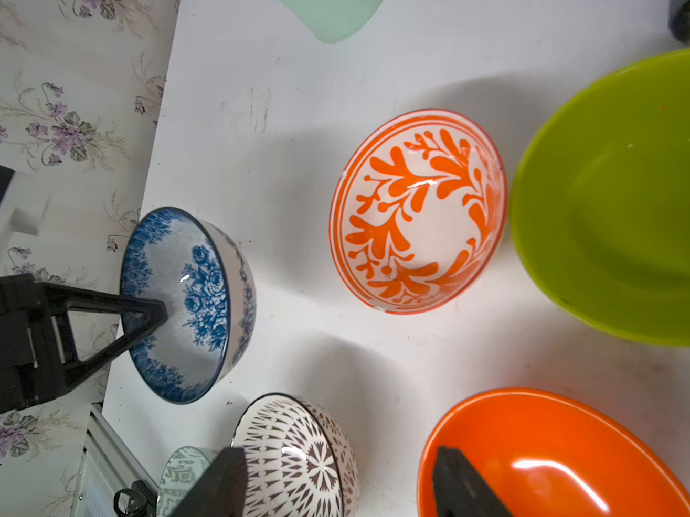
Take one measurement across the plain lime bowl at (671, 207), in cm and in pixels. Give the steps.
True span ≈ 11.2 cm
Opposite edges: (672, 52), (672, 344)
Span in pixels = 344 − 52 = 292 px
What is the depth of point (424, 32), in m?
0.281
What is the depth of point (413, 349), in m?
0.252
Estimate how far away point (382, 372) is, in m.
0.264
